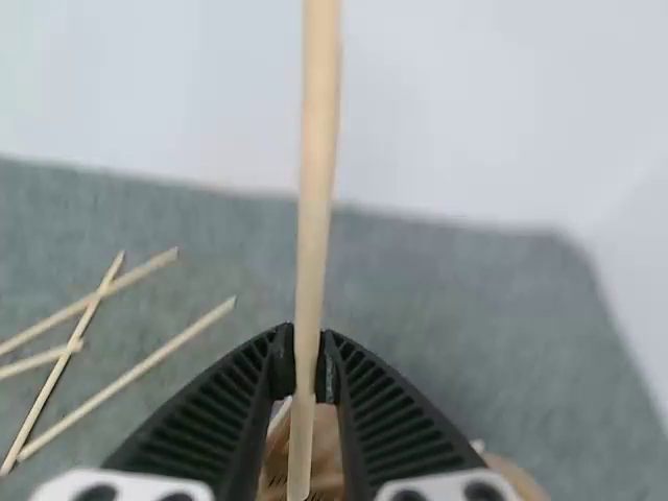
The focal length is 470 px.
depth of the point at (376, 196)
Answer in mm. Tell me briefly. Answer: The camera sees the point at (376, 196) at a depth of 536 millimetres.
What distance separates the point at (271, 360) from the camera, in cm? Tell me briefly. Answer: From the viewpoint of this photo, the point at (271, 360) is 12 centimetres away.
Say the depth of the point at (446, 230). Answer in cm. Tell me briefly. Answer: Along the camera's viewing axis, the point at (446, 230) is 54 centimetres out.
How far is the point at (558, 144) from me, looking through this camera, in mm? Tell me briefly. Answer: The estimated depth of the point at (558, 144) from the camera is 496 millimetres.
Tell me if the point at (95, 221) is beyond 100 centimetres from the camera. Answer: No
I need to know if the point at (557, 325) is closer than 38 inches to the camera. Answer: Yes
